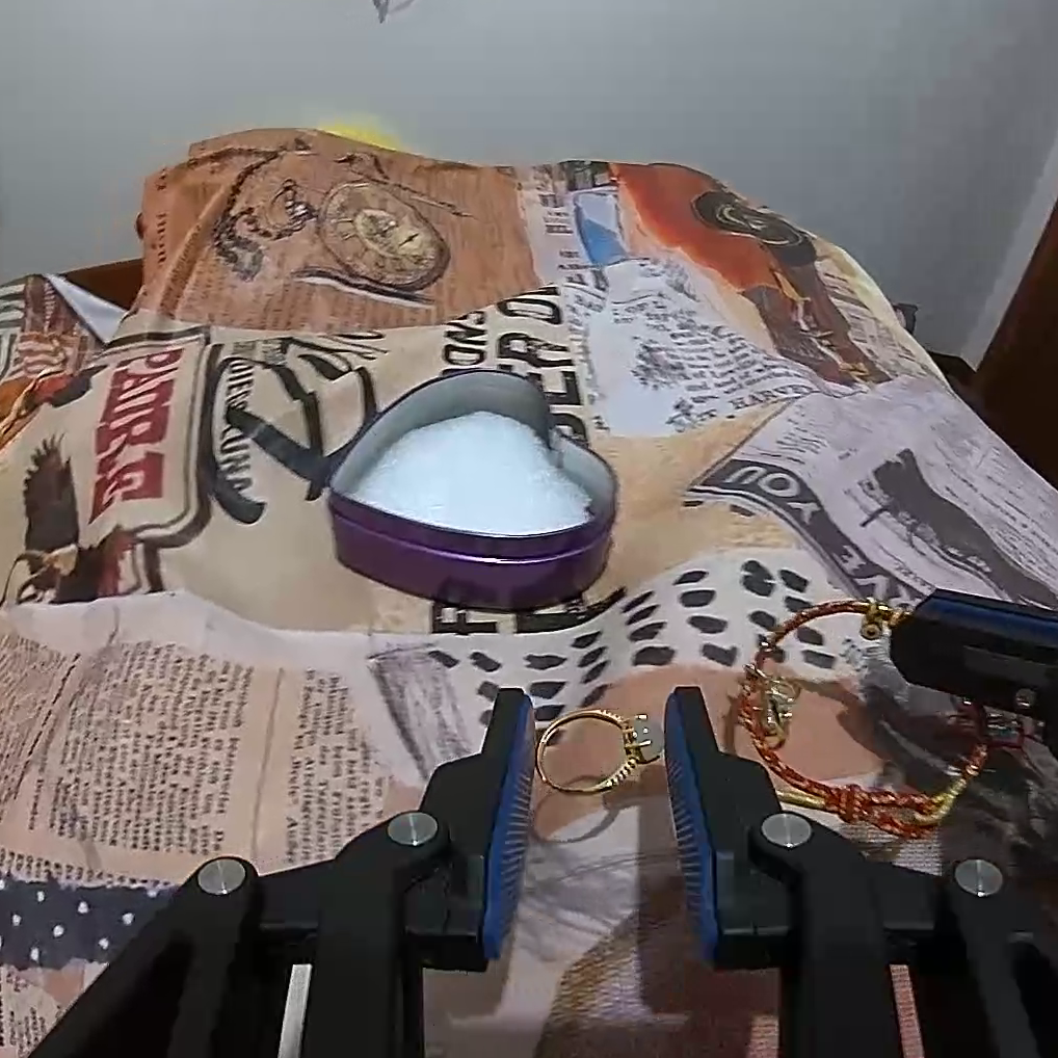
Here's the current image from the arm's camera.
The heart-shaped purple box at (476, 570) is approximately 10.1 centimetres in width.
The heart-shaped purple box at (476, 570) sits 21.0 centimetres from the camera.
